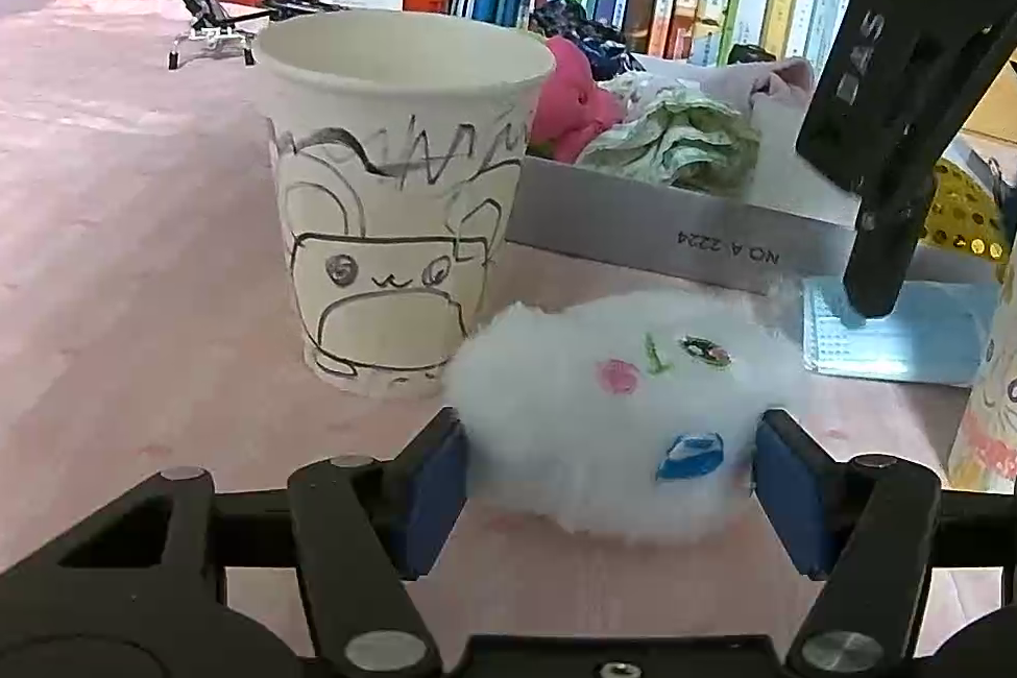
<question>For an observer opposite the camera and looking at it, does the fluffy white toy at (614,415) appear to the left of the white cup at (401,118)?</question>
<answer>yes</answer>
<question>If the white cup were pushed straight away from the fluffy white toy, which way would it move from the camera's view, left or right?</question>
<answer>left</answer>
